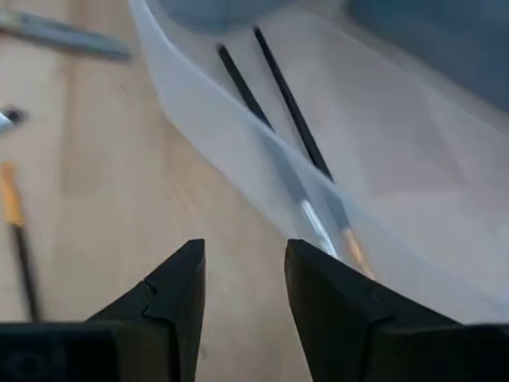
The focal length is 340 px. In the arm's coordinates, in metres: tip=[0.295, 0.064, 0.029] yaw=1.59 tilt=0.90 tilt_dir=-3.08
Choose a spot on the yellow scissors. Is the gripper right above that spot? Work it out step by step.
Yellow scissors: pixel (14, 20)
Spot straight below the gripper: (238, 282)
Gap right in the picture ≈ -0.134 m
Gap up in the picture ≈ 0.160 m
Picture right, in the arm's axes = (cos(yaw), sin(yaw)) = (cos(1.59), sin(1.59)) = (-0.019, 1.000)
Picture up, in the arm's axes = (-sin(yaw), cos(yaw)) = (-1.000, -0.019)
Move = gap right * picture right + gap up * picture up = -0.134 * (-0.019, 1.000) + 0.160 * (-1.000, -0.019) = (-0.157, -0.137) m
New position = tip + move = (0.295, 0.064) + (-0.157, -0.137) = (0.138, -0.073) m
Distance to move = sqrt((-0.157)^2 + (-0.137)^2) = 0.208 m
Lined up (within 0.02 m)? 0.208 >= 0.02, so no
